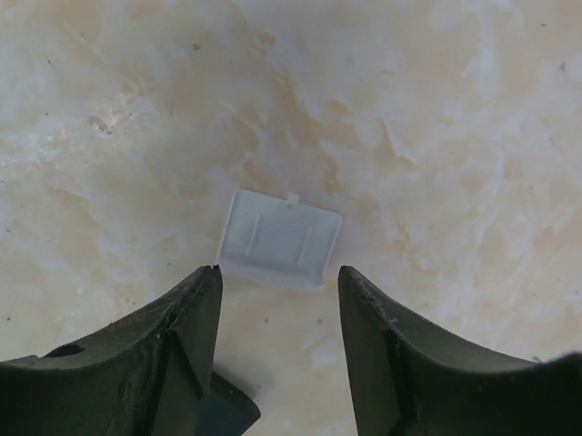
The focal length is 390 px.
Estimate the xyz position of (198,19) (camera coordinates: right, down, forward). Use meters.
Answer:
(-0.033, -0.071, 0.139)

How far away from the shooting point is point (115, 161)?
145 millimetres

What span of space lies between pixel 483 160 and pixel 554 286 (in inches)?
3.67

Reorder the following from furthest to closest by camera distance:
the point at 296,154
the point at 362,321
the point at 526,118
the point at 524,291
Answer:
the point at 524,291 > the point at 526,118 > the point at 296,154 > the point at 362,321

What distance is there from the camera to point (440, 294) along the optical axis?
0.657 ft

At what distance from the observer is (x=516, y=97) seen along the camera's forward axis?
0.589 feet

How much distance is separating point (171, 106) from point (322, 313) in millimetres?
112

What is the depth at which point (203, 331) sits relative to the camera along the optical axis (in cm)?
12.2

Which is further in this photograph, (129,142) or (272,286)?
(272,286)

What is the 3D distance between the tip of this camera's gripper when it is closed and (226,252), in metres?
0.03

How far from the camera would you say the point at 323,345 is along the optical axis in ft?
0.63

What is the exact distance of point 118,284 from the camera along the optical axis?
0.16m

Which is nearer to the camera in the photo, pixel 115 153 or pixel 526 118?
pixel 115 153

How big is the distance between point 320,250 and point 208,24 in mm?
101

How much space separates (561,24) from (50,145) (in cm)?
21.8

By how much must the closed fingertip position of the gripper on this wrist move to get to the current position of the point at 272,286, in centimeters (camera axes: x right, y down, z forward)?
(-0.3, 0.9, 2.7)

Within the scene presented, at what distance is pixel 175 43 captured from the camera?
5.48 inches

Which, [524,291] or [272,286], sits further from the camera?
[524,291]

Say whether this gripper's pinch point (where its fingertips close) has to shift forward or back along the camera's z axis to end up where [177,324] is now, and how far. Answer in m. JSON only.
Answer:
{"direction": "back", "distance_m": 0.057}

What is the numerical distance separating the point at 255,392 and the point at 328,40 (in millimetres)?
161

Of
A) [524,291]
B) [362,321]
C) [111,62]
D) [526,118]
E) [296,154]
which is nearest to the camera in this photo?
[362,321]

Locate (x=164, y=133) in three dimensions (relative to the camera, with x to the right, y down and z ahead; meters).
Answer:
(-0.048, -0.031, 0.147)

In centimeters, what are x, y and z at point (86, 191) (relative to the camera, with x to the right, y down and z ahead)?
(-7.6, -1.0, 14.5)

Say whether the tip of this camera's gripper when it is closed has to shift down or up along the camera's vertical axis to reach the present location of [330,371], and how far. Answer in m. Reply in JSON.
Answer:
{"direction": "down", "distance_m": 0.055}

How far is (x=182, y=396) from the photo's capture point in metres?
0.10

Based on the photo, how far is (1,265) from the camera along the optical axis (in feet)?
0.47

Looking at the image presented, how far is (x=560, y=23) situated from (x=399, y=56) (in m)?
0.08
